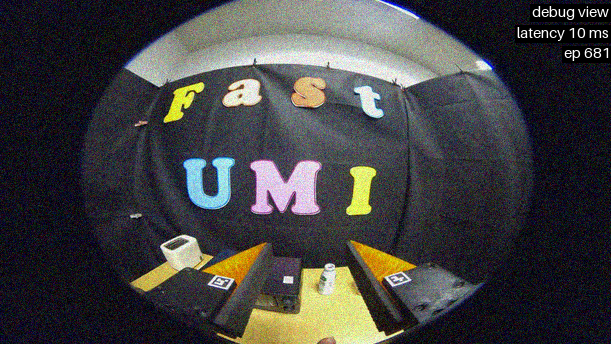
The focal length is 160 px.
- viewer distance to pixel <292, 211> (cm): 82.2
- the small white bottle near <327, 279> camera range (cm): 44.7
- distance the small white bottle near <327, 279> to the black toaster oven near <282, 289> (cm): 19.7
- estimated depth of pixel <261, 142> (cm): 79.5
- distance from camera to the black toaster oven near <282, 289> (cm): 31.9
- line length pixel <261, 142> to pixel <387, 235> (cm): 104.7
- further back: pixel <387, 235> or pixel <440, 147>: pixel <387, 235>
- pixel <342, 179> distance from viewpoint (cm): 86.1
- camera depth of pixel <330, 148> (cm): 84.6
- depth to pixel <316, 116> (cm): 83.1
